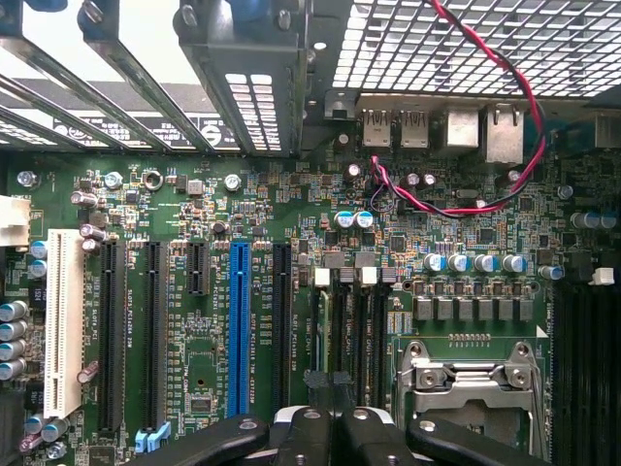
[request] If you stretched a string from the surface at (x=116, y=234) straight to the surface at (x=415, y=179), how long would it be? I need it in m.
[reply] The actual distance between the surface at (x=116, y=234) and the surface at (x=415, y=179) is close to 0.149 metres.
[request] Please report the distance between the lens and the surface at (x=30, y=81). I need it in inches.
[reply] In this image, the depth of the surface at (x=30, y=81) is roughly 4.3 inches.
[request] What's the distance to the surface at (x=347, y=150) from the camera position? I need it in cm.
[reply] In this image, the depth of the surface at (x=347, y=150) is roughly 19.2 centimetres.
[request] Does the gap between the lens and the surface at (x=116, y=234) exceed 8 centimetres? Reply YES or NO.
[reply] YES
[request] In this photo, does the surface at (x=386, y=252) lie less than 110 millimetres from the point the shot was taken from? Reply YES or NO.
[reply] NO
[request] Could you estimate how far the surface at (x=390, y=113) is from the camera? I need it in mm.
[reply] The distance between the lens and the surface at (x=390, y=113) is 178 millimetres.
